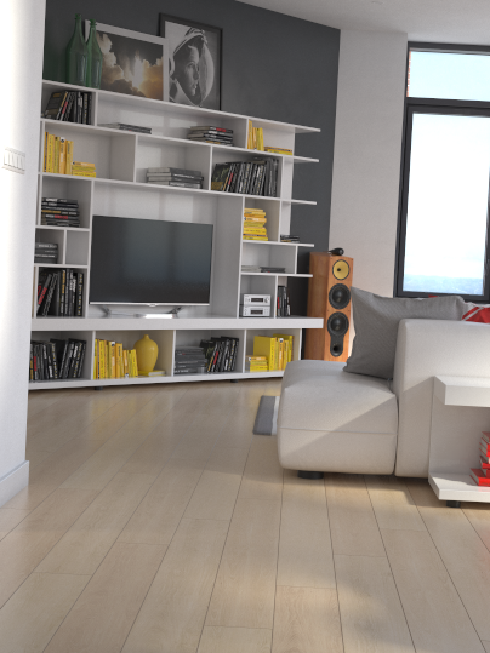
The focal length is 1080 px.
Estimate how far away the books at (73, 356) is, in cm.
736.8
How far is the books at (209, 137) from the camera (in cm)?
826.1
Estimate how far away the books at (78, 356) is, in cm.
739.2
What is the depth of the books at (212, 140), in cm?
824.6
